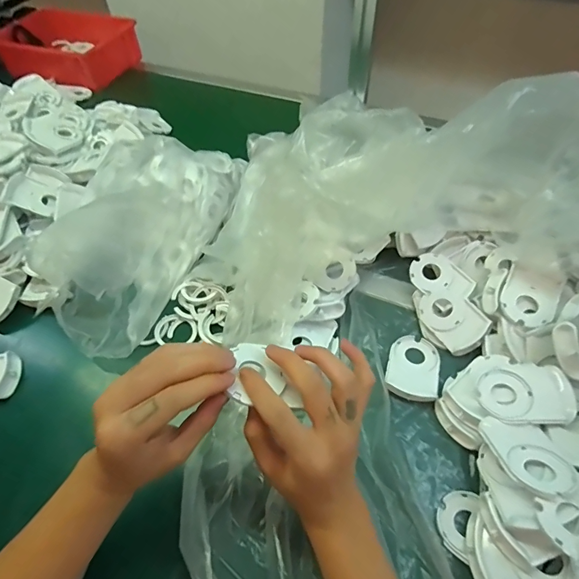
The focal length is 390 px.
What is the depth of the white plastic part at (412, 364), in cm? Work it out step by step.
Edges: (412, 335), (412, 401)
Actual size ≈ 7.6 cm
Size in pixels = 401 - 335 = 66 px
Distance = focal length * actual size / size in pixels = 390 * 7.6 / 66 = 44.9 cm
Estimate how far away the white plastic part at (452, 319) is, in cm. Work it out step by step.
Edges: (413, 295), (484, 336)
Actual size ≈ 10.0 cm
Size in pixels = sqrt((484 - 413)^2 + (336 - 295)^2) = 82 px
Distance = focal length * actual size / size in pixels = 390 * 10.0 / 82 = 47.6 cm
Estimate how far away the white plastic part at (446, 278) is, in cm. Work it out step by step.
Edges: (419, 257), (468, 297)
Actual size ≈ 8.2 cm
Size in pixels = sqrt((468 - 419)^2 + (297 - 257)^2) = 63 px
Distance = focal length * actual size / size in pixels = 390 * 8.2 / 63 = 50.8 cm
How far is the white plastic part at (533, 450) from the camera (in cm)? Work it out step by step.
Edges: (490, 416), (559, 495)
Actual size ≈ 9.3 cm
Size in pixels = sqrt((559 - 490)^2 + (495 - 416)^2) = 105 px
Distance = focal length * actual size / size in pixels = 390 * 9.3 / 105 = 34.5 cm
